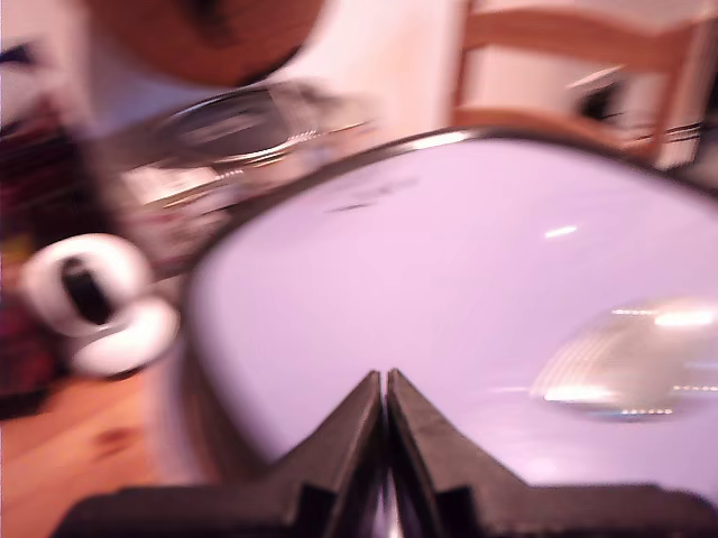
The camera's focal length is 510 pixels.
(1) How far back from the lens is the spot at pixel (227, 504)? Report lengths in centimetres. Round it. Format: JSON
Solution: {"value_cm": 6}
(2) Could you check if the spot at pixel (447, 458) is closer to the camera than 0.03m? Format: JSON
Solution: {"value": false}
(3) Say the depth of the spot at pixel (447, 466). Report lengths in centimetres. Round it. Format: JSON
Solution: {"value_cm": 8}
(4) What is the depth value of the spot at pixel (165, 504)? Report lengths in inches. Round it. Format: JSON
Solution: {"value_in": 2}
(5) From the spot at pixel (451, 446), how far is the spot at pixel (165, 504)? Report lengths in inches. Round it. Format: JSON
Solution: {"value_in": 2}
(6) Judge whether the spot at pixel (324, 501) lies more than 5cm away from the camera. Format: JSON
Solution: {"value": true}
